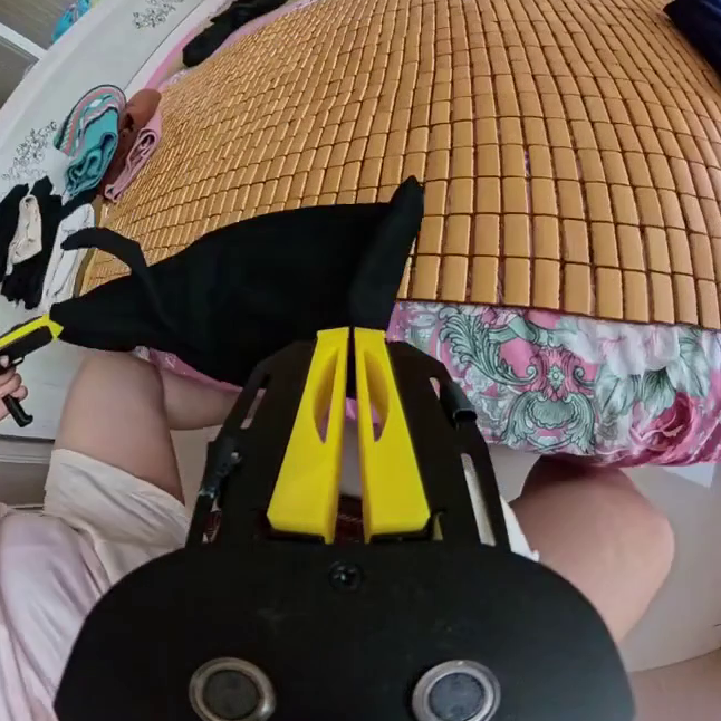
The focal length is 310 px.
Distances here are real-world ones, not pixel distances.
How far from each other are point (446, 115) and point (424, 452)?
34.5cm

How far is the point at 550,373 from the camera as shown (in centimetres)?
20.6

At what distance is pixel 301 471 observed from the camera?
0.227 ft

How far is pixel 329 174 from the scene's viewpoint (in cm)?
31.6

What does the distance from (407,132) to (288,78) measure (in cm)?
33.1

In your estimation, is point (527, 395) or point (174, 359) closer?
point (527, 395)

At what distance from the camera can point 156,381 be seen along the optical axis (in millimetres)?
490

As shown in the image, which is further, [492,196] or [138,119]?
[138,119]

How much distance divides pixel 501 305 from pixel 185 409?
1.821 ft

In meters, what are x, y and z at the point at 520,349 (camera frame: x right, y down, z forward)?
(0.119, -0.006, 0.216)

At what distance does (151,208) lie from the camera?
1.628ft

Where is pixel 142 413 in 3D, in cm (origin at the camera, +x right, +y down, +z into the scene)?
(-35.5, 9.4, 43.5)

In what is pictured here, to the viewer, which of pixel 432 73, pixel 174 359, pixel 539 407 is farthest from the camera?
pixel 174 359

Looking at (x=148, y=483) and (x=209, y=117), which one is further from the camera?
(x=209, y=117)

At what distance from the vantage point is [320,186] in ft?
1.048

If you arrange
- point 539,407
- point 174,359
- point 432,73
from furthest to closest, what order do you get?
point 174,359 → point 432,73 → point 539,407

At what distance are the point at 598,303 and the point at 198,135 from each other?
72.4 centimetres

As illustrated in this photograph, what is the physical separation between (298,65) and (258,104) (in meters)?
0.109

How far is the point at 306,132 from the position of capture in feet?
1.152

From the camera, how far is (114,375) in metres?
0.443

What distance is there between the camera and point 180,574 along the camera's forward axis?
0.144 ft

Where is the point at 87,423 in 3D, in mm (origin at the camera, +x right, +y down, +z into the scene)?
(-422, 110, 372)

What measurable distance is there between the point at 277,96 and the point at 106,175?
22.48 inches
